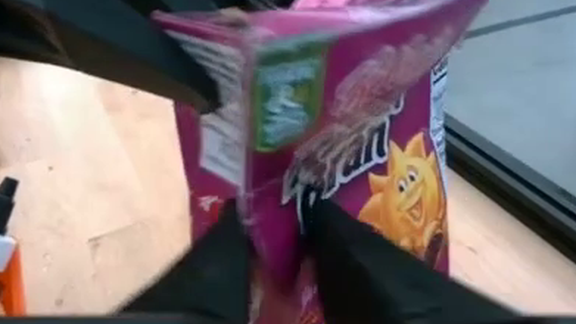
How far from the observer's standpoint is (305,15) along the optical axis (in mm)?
83

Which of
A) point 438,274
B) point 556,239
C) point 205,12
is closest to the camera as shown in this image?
point 438,274

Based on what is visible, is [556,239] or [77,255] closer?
[77,255]

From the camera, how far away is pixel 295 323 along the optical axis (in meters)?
0.106

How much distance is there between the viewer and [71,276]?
0.270 metres

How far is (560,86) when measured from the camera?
86.20 inches

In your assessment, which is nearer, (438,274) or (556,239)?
(438,274)

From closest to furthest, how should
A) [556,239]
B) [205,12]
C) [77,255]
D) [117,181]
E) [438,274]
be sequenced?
[438,274]
[205,12]
[77,255]
[556,239]
[117,181]

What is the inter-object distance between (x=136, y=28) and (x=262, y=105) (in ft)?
0.105

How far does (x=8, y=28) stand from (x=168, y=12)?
3.8 centimetres

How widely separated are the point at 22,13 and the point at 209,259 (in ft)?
0.213

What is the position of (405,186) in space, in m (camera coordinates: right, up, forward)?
(0.031, -0.006, 0.132)

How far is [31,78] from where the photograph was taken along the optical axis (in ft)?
1.450

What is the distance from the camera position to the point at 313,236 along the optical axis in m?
0.106

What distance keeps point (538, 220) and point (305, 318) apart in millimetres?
263

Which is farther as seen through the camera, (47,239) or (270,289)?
(47,239)

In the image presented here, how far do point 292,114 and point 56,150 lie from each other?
325 millimetres

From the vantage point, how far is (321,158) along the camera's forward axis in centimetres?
10.5

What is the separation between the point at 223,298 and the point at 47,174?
1.060ft

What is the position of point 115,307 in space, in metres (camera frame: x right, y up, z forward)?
(-0.096, -0.080, 0.258)

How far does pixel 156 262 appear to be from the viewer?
0.927ft

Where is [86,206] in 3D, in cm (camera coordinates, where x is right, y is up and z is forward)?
(-13.8, -3.1, 31.4)

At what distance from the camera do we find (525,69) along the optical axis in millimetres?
2298
